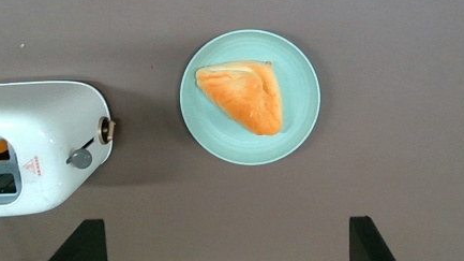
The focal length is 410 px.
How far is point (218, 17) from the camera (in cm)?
59.1
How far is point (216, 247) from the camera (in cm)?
66.7
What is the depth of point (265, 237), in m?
0.662
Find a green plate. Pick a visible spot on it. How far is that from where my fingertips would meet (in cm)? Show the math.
Where the fingertips would meet: at (231, 214), depth ≈ 15.5 cm
Green plate: at (223, 136), depth ≈ 61.7 cm
Forward = object depth - fingertip depth = 61.7 - 15.5 = 46.2 cm
Right of the fingertips ≈ -4.1 cm
Down from the fingertips ≈ 4.2 cm
Straight-line distance = √(forward² + right² + down²) = √(46.2² + (-4.1)² + 4.2²) = 46.6 cm
